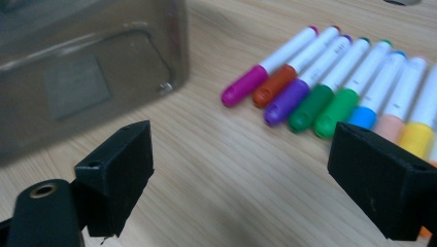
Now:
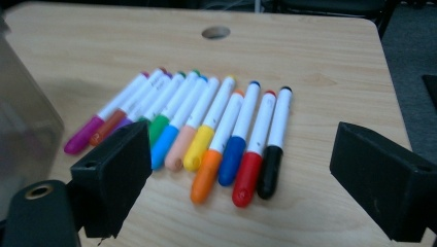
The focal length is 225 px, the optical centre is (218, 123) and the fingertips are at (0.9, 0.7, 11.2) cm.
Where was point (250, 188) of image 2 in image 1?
out of view
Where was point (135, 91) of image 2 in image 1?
[305, 48]
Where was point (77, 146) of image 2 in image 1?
[236, 97]
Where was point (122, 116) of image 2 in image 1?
[292, 76]
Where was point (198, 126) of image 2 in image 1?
[405, 118]
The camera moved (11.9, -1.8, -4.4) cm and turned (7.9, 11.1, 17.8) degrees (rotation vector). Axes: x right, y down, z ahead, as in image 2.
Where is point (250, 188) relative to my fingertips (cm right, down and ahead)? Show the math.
Match in image 1: out of view, so can't triangulate
Depth ≈ 17.5 cm
Right of the camera = (x − centre x) × depth ÷ focal length = (250 − 218) × 17.5 ÷ 225 = 2.5 cm
Down from the camera = (y − centre y) × depth ÷ focal length = (188 − 123) × 17.5 ÷ 225 = 5.1 cm
Offset = (right, down, depth) − fingertips = (2.5, 5.1, 17.5) − (0.9, 0.7, 11.2) = (1.6, 4.4, 6.3) cm
Would closing now pinch that exact spot? no
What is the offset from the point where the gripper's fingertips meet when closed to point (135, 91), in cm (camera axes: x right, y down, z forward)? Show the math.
Match in image 1: (305, 48)
Lens distortion: small
With the camera's turn undone = (305, 48) rotated by (-7.9, -11.1, -17.8) degrees = (236, 69)
Parallax in x = 236 − 135 = 101 px
Pixels from centre = 236 − 218 = 18 px
Depth = (focal length × move right − pixels from centre × move ahead) ÷ parallax = (225 × 11.9 − 18 × (-4.4)) ÷ 101 = (2677.5 − (-79.2)) ÷ 101 = 2756.7 ÷ 101 = 27.3 cm
Right of the camera = (x − centre x) × depth ÷ focal length = (135 − 218) × 27.3 ÷ 225 = -10.1 cm
Down from the camera = (y − centre y) × depth ÷ focal length = (91 − 123) × 27.3 ÷ 225 = -3.9 cm
Offset = (right, down, depth) − fingertips = (-10.1, -3.9, 27.3) − (0.9, 0.7, 11.2) = (-11.0, -4.6, 16.1) cm
Would closing now pinch that exact spot? no
